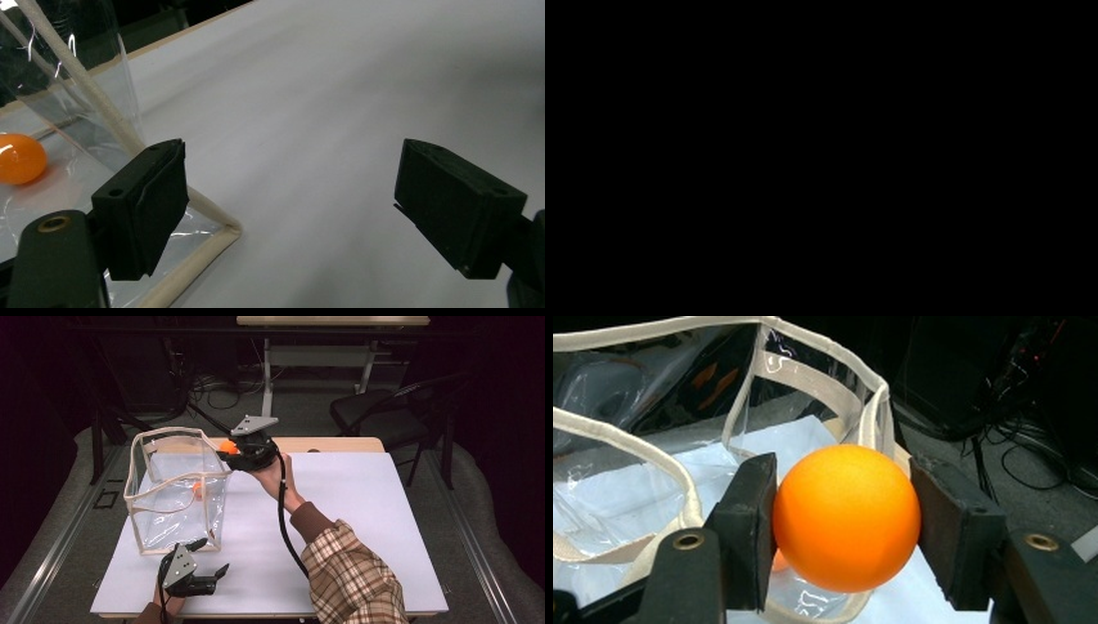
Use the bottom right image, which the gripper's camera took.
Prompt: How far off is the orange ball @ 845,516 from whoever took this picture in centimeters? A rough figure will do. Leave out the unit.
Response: 8

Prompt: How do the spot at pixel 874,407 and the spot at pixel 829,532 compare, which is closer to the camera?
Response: spot at pixel 829,532

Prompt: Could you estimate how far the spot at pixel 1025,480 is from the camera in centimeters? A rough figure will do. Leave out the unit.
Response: 149

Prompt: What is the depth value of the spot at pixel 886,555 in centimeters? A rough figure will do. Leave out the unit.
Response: 9

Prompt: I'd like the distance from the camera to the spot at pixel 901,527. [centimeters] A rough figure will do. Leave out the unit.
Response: 9

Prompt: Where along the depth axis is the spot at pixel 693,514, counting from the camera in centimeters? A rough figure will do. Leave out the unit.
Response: 14

